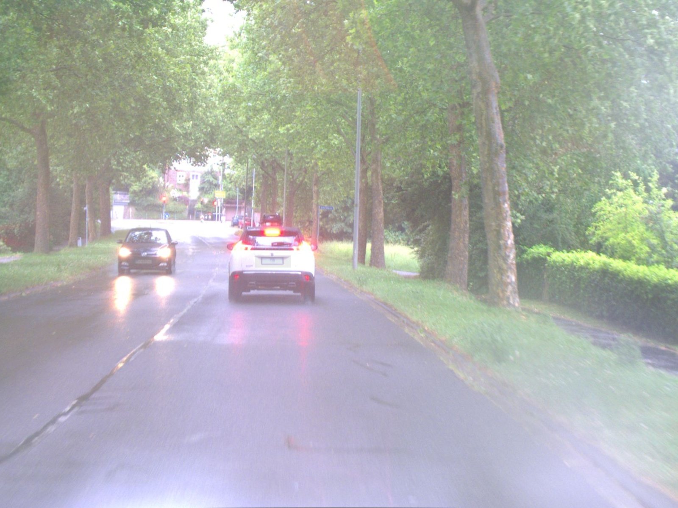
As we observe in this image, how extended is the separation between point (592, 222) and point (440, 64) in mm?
30007

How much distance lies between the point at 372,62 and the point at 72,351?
30.4 metres

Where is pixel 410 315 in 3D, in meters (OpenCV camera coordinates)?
(1.20, 1.02, 24.39)

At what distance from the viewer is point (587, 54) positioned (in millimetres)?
29046

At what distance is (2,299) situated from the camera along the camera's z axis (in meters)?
27.4

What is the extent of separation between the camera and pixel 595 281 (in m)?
49.1

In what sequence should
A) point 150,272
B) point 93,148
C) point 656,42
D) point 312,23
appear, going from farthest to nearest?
point 93,148
point 150,272
point 312,23
point 656,42

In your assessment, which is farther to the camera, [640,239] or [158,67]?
[640,239]

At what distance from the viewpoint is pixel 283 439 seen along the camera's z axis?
10341 millimetres

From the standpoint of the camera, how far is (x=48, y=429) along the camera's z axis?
10.6 metres

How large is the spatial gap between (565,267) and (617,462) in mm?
45689

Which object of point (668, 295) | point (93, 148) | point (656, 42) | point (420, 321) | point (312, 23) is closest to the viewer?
point (420, 321)

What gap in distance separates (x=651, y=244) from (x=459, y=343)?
34.9 m

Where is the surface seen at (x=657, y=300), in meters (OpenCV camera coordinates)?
(8.81, 1.27, 40.36)

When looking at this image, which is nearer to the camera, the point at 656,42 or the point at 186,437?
the point at 186,437

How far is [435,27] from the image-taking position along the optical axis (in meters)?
30.0

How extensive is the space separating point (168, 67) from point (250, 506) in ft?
136

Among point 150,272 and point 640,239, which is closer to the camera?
point 150,272

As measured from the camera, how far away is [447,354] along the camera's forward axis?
17082 mm

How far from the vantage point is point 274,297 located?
2890 centimetres

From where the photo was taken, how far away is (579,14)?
2619cm

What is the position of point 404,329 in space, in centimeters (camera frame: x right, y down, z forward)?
(93, 108, 2079)

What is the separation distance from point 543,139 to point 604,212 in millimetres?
22860
